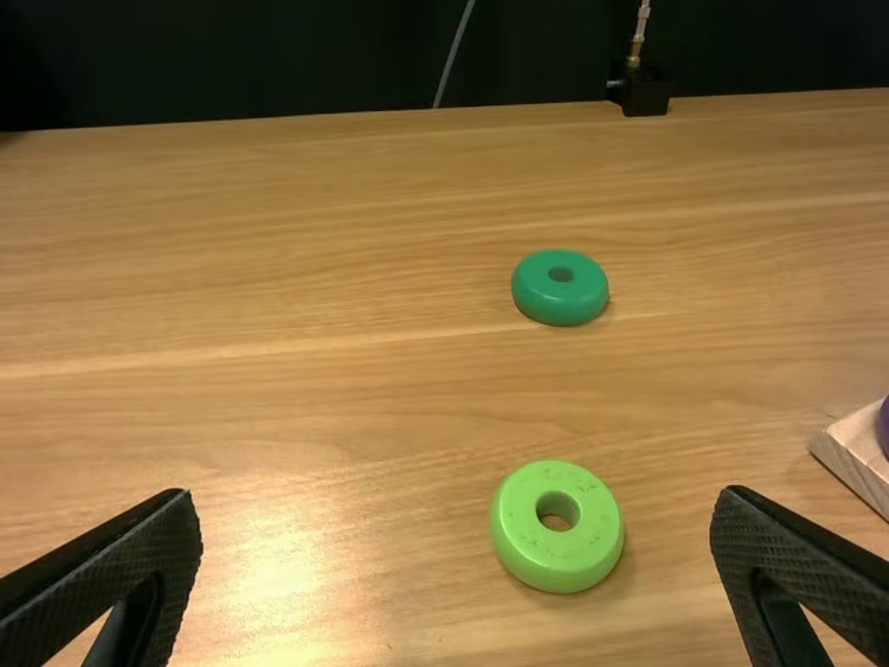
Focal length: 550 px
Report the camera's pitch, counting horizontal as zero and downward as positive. 43 deg
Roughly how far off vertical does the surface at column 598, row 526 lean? 89 deg
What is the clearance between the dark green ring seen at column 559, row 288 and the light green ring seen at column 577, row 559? 10 centimeters
